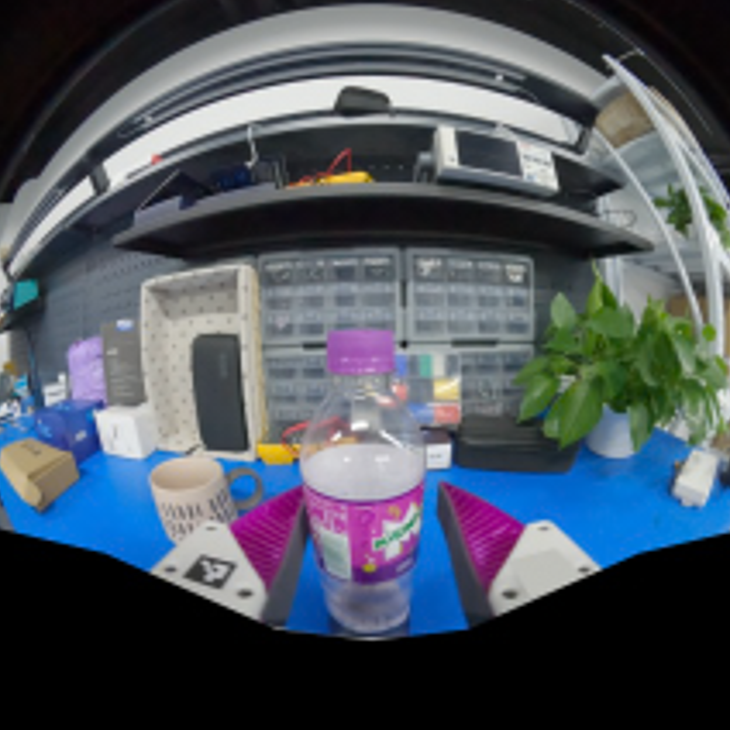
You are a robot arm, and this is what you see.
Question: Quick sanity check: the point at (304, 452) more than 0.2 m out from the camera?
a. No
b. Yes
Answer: a

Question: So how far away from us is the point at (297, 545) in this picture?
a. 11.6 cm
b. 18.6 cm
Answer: a

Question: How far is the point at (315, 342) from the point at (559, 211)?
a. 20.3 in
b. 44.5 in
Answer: a

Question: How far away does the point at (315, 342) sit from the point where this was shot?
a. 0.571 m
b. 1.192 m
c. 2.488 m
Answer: a

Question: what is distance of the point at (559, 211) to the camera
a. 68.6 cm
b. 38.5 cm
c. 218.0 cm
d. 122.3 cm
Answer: b

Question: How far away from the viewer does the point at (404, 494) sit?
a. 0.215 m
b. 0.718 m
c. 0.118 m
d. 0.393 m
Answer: c

